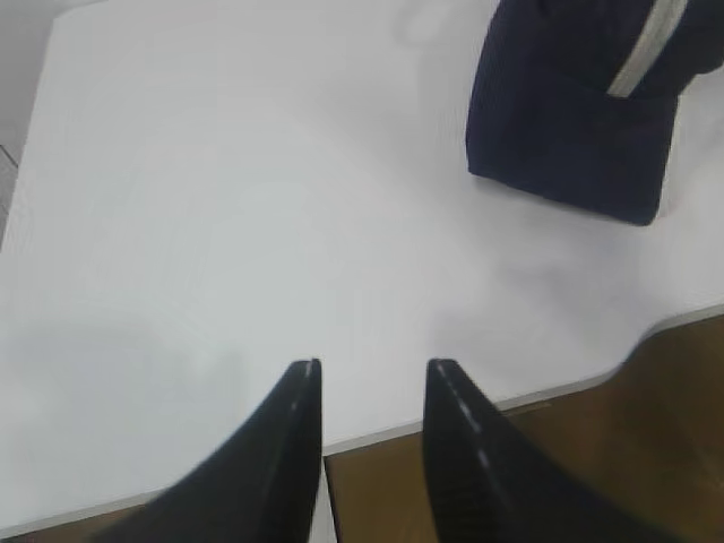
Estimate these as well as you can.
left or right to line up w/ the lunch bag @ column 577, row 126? right
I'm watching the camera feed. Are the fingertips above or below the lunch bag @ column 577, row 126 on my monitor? below
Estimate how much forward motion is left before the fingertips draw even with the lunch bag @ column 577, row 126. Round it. 11 in
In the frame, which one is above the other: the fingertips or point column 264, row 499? the fingertips
